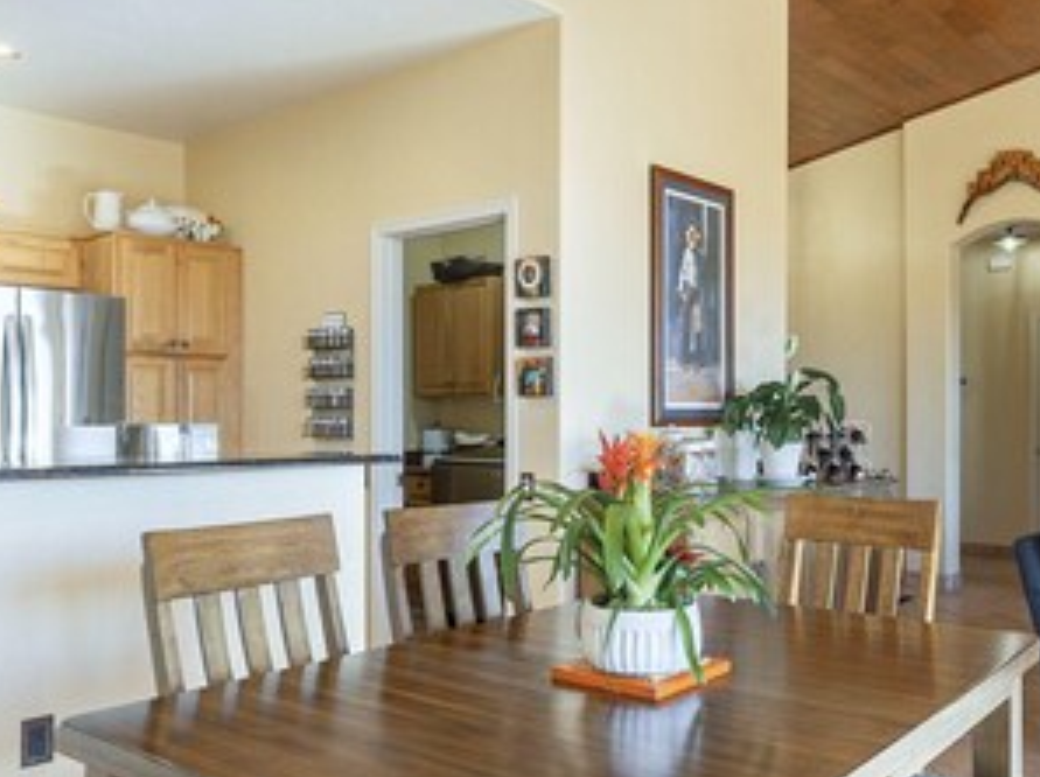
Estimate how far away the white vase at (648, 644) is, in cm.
162.9
